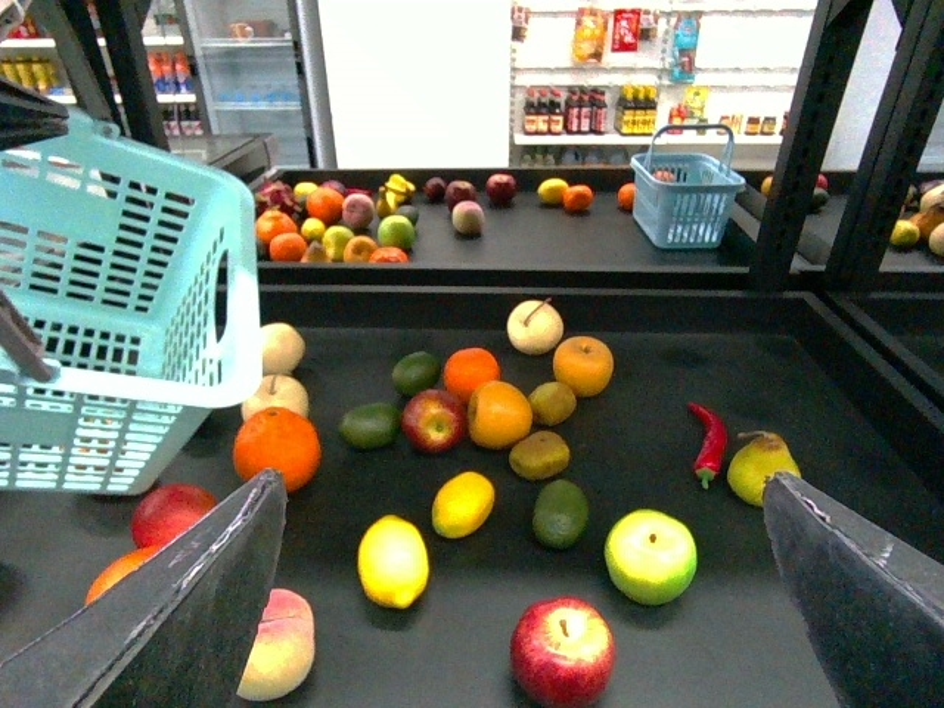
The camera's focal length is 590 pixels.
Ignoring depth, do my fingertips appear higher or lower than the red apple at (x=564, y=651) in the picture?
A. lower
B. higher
B
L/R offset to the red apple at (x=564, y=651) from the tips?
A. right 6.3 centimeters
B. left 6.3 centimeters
A
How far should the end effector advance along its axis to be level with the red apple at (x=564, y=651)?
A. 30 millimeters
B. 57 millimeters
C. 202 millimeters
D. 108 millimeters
C
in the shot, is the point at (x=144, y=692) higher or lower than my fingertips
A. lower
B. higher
A
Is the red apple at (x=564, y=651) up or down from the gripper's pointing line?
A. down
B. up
A
